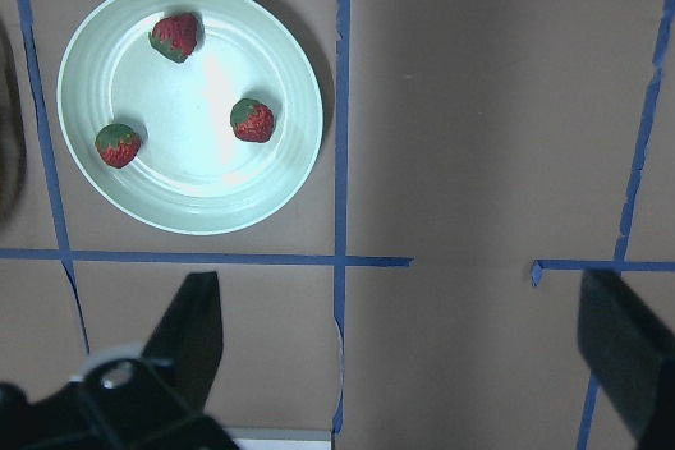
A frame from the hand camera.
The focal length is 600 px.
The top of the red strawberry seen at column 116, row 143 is 3 cm above the tabletop.
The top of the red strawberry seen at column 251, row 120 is 4 cm above the tabletop.
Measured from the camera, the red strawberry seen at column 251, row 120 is 43 cm away.
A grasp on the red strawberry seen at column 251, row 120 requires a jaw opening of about 3 cm.
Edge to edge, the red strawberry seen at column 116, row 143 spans 3 cm.
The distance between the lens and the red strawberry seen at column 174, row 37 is 41 cm.
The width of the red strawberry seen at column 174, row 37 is 3 cm.
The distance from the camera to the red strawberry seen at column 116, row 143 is 44 cm.
